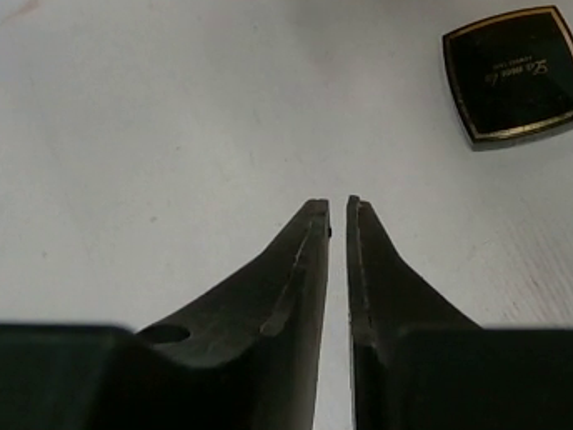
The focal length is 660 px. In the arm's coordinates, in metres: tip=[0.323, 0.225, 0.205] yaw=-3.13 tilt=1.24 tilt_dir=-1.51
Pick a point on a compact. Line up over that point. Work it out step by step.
Compact: pixel (517, 77)
Going straight down, the gripper lands at: (405, 307)
Gap right in the picture ≈ 0.059 m
Gap up in the picture ≈ 0.109 m
Picture right, in the arm's axes = (cos(yaw), sin(yaw)) = (cos(-3.13), sin(-3.13)) = (-1.000, -0.012)
Picture up, in the arm's axes = (-sin(yaw), cos(yaw)) = (0.012, -1.000)
Move = gap right × picture right + gap up × picture up = 0.059 × (-1.000, -0.012) + 0.109 × (0.012, -1.000) = (-0.058, -0.110) m
New position = tip + move = (0.323, 0.225) + (-0.058, -0.110) = (0.265, 0.115) m
Distance to move = √((-0.058)² + (-0.110)²) = 0.124 m
Lined up before moving (within 0.02 m)? 0.124 ≥ 0.02, so no
